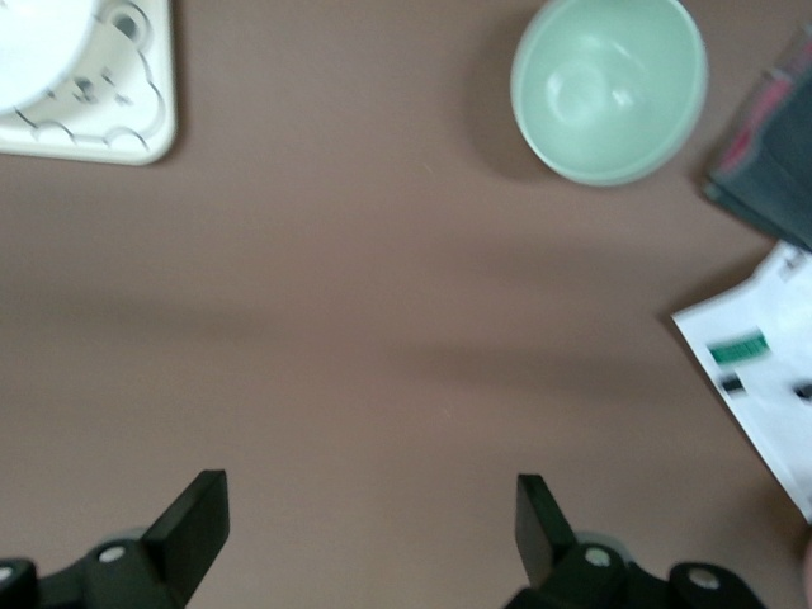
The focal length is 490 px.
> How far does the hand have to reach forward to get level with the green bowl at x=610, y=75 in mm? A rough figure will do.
211 mm.
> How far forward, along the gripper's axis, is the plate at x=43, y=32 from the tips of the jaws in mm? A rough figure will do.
225 mm.
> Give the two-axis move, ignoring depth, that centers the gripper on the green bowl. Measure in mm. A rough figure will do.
Right by 158 mm; up by 203 mm.
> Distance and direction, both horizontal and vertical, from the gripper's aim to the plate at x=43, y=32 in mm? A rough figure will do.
Left by 255 mm; up by 237 mm.
